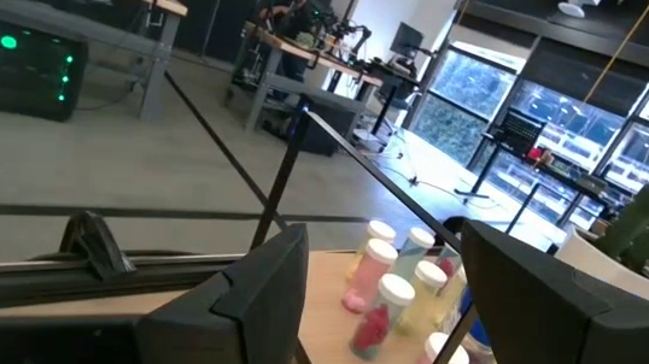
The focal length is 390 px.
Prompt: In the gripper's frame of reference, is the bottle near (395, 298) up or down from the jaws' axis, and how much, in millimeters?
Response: In the end effector's frame, the vertical correction needed to align with the bottle near (395, 298) is 121mm down.

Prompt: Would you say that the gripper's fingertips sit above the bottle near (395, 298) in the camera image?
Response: Yes.

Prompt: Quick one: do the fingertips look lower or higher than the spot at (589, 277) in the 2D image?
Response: The fingertips are higher in the 2D image.

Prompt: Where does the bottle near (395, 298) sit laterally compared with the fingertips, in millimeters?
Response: 22mm to the right to line up with the bottle near (395, 298).

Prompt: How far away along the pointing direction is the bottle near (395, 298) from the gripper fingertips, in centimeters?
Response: About 12.9cm.

